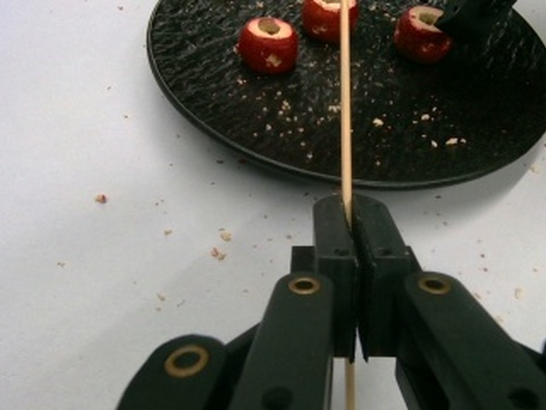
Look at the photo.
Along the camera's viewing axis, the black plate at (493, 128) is 16 cm out.
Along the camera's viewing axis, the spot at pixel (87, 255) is 14 cm out.
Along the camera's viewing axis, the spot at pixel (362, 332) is 8 cm out.
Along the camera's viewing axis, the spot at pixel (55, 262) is 14 cm out.
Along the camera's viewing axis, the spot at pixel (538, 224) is 15 cm out.
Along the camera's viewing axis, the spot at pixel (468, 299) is 6 cm out.
